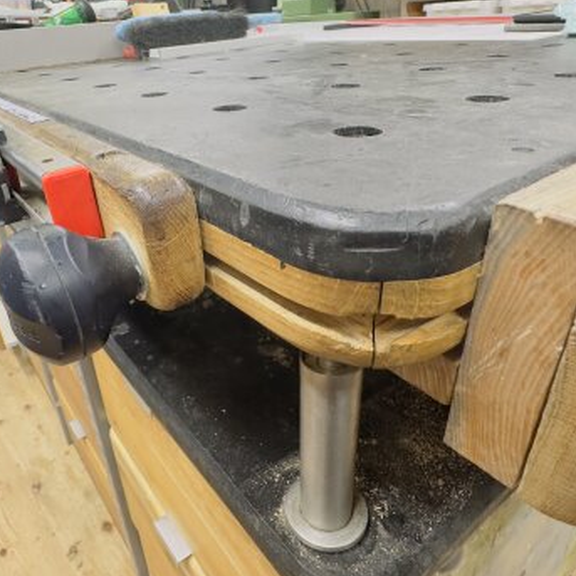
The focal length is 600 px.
**How far away from the viewer does the black knob with grip at (64, 289) sit in cm? Answer in a sentence.**
The camera is 21.2 centimetres from the black knob with grip at (64, 289).

**Between the surface at (143, 210) and the surface at (402, 293), which is nearer the lens? Tell me briefly.**
The surface at (402, 293), by the look of it.

**The metal pipe at (328, 459) vs the surface at (570, 227), which is nearer the lens? Answer in a sentence.**
I'd say the surface at (570, 227).

**Please report the distance between the lens and the surface at (338, 323). In cm, please. Tell me briefly.**
About 20.0 centimetres from the camera.

**What is the distance between the surface at (143, 210) and the black knob with grip at (64, 289), measured point to point in cm? Answer in a sentence.**
It comes to 4.2 centimetres.

**The surface at (570, 227) from the metal pipe at (328, 459), distance in cm? Answer in a sentence.**
I get 13.1 centimetres.

